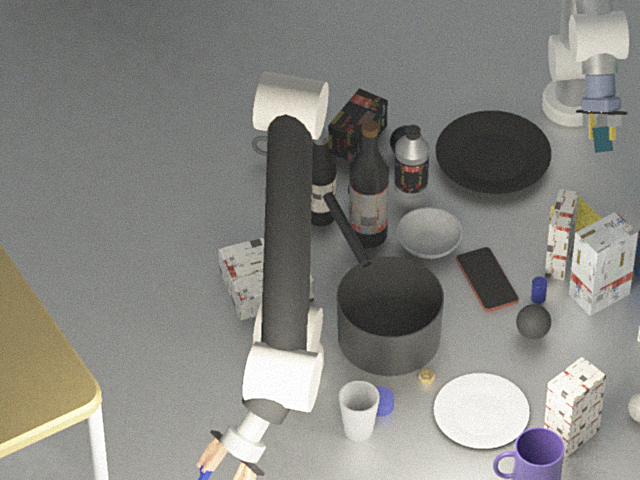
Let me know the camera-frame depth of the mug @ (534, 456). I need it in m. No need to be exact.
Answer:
4.7 m
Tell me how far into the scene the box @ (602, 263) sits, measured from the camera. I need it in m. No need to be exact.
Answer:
4.8 m
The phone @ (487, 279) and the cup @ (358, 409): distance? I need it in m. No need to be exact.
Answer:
0.4 m
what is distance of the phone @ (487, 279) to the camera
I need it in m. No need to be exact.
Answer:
5.0 m
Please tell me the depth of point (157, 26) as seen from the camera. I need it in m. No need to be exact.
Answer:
5.5 m
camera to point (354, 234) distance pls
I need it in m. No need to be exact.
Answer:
4.9 m
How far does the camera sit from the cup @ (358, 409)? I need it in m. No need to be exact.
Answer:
4.8 m
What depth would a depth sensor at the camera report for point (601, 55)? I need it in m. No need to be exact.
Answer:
4.9 m
